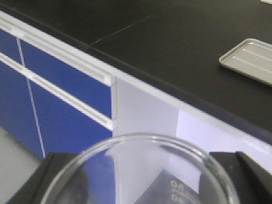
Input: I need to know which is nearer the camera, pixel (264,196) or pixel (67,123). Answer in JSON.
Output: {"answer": "pixel (264,196)"}
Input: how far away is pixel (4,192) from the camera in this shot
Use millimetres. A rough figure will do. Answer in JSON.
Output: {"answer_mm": 1300}
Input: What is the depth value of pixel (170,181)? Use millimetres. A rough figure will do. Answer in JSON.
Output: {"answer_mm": 112}
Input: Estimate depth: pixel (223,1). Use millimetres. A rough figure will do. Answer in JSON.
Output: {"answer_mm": 943}
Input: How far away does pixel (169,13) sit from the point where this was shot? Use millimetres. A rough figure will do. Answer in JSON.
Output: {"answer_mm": 868}
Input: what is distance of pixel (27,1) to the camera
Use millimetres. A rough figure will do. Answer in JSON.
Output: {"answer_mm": 922}
